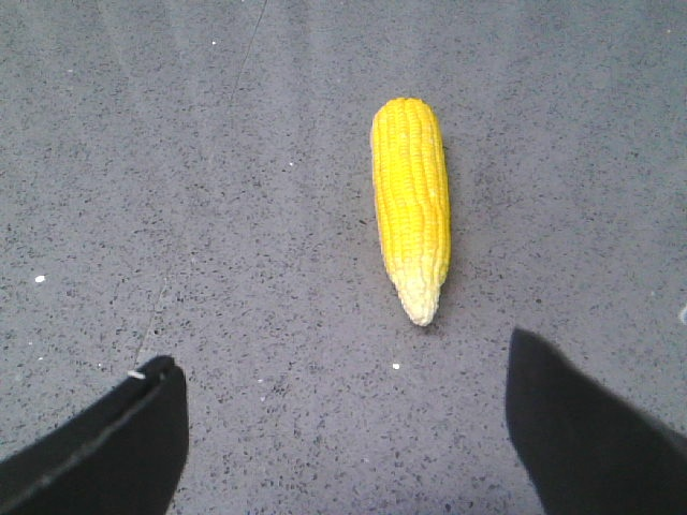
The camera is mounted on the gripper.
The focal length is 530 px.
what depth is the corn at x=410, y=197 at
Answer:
32.8 cm.
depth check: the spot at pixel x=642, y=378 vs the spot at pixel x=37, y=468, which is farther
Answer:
The spot at pixel x=642, y=378.
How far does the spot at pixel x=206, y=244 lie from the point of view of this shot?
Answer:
35.7 cm.
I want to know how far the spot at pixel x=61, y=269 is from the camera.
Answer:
34.1 cm.
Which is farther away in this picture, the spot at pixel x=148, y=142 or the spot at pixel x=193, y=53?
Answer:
The spot at pixel x=193, y=53.
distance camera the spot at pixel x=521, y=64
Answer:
50.0 cm.
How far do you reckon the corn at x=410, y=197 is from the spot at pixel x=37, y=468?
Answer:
27.5 cm.
